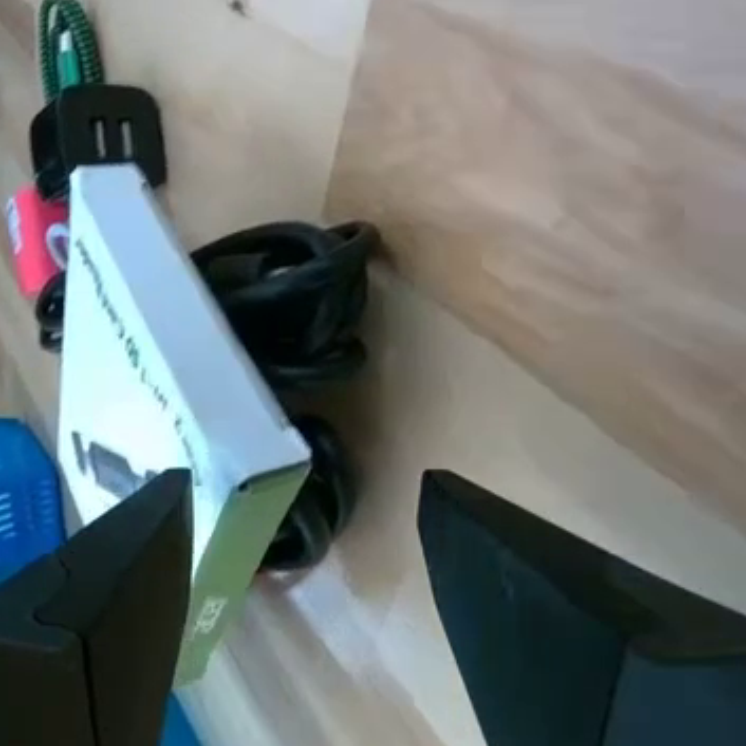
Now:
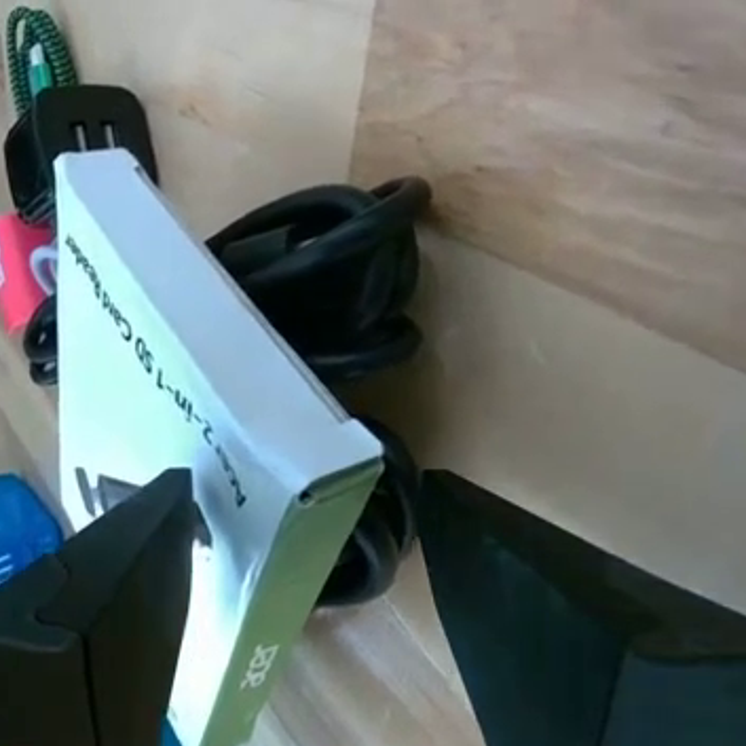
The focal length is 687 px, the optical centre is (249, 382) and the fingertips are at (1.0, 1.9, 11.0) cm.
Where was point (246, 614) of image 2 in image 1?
[197, 574]
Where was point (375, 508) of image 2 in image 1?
[310, 494]
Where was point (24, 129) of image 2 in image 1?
[49, 118]
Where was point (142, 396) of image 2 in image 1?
[130, 383]
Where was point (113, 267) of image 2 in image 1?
[112, 275]
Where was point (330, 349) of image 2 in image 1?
[287, 362]
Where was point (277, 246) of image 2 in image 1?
[253, 270]
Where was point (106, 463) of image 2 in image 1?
[98, 433]
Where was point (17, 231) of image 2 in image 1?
[36, 207]
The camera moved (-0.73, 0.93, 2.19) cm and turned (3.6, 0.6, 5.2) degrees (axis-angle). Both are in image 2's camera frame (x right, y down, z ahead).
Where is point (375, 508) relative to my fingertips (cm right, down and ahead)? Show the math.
In image 1: (310, 494)
Lens distortion: small
Without the rotation = (310, 494) rotated by (-3.6, -0.6, -5.2) degrees = (315, 533)
Parallax in x = 315 − 375 = -60 px
Pixels from centre = 315 − 249 = 66 px
Depth = (focal length × move right − pixels from centre × move ahead) / parallax = (687 × (-0.73) − 66 × 2.19) / (-60) = (-501.51 − 144.54) / (-60) = -646.05 / (-60) = 10.8 cm
Right of the camera = (x − centre x) × depth / focal length = (375 − 249) × 10.8 / 687 = 2.0 cm
Down from the camera = (y − centre y) × depth / focal length = (508 − 382) × 10.8 / 687 = 2.0 cm
From the fingertips = (right, down, depth) − fingertips = (2.0, 2.0, 10.8) − (1.0, 1.9, 11.0) = (1.0, 0.1, -0.2) cm
Is that point where the fingertips would close? yes
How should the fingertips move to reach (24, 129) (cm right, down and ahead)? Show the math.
In image 1: (49, 118)
Lens distortion: small
Without the rotation = (49, 118) rotated by (-3.6, -0.6, -5.2) degrees = (25, 185)
Parallax in y = 185 − 129 = 56 px
Pixels from centre = 185 − 382 = -197 px
Depth = (focal length × move down − pixels from centre × move ahead) / parallax = (687 × 0.93 − (-197) × 2.19) / 56 = (638.91 − (-431.43)) / 56 = 1070.34 / 56 = 19.1 cm
Right of the camera = (x − centre x) × depth / focal length = (24 − 249) × 19.1 / 687 = -6.3 cm
Down from the camera = (y − centre y) × depth / focal length = (129 − 382) × 19.1 / 687 = -7.0 cm
From the fingertips = (right, down, depth) − fingertips = (-6.3, -7.0, 19.1) − (1.0, 1.9, 11.0) = (-7.3, -8.9, 8.1) cm
Is that point where the fingertips would close? no
